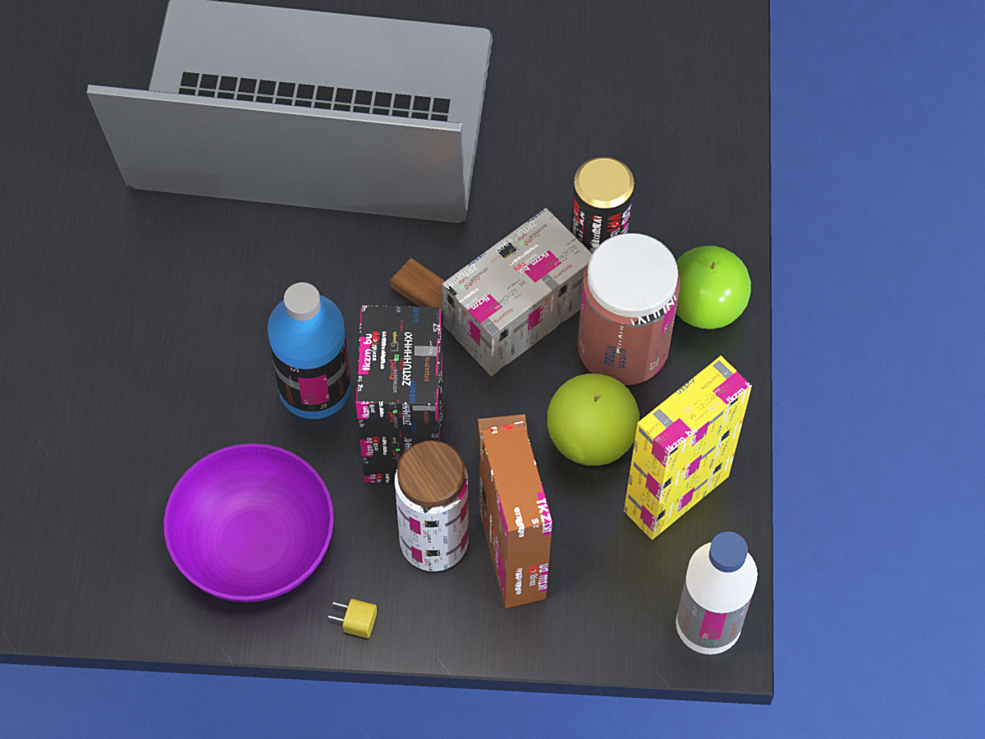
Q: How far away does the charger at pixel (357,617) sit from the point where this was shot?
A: 184cm
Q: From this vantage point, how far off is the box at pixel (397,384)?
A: 179cm
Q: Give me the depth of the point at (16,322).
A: 199cm
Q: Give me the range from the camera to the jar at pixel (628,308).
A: 184cm
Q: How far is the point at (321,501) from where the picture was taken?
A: 188cm
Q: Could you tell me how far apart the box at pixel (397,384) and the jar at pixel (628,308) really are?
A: 21cm
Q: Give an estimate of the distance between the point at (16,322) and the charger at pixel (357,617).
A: 44cm
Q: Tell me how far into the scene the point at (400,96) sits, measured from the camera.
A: 210cm
